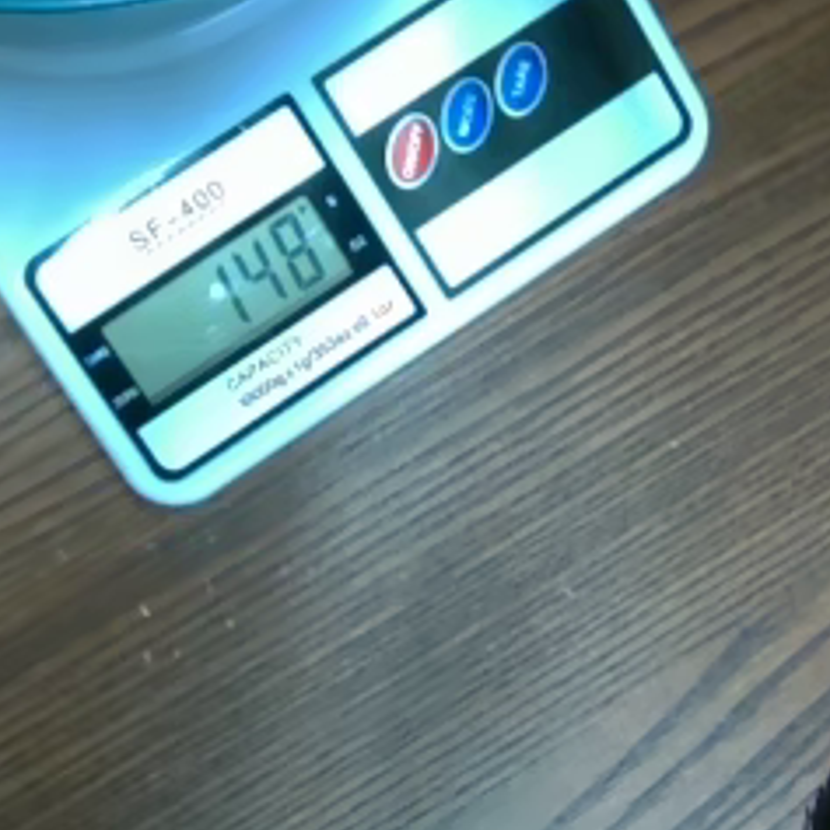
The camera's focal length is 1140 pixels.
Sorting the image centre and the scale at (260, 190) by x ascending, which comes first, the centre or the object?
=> the object
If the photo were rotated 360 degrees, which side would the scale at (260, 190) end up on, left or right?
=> left
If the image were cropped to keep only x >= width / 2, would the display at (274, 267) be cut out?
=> yes
